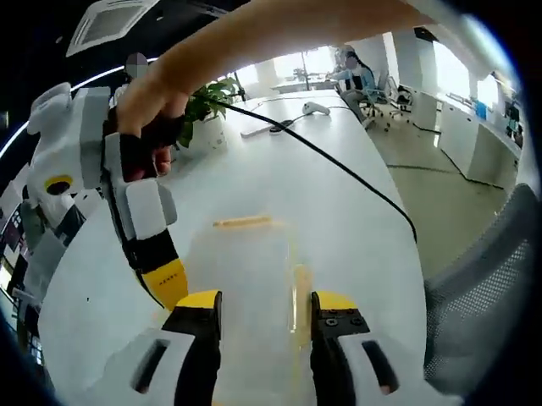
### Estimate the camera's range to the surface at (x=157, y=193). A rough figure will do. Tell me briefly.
The range from the camera to the surface at (x=157, y=193) is 9cm.

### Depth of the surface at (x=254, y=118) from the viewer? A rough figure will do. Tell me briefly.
The z-distance from the camera to the surface at (x=254, y=118) is 81cm.

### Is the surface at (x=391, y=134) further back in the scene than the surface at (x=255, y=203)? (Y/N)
Y

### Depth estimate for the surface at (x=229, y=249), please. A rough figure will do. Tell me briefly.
Along the camera's viewing axis, the surface at (x=229, y=249) is 25cm out.

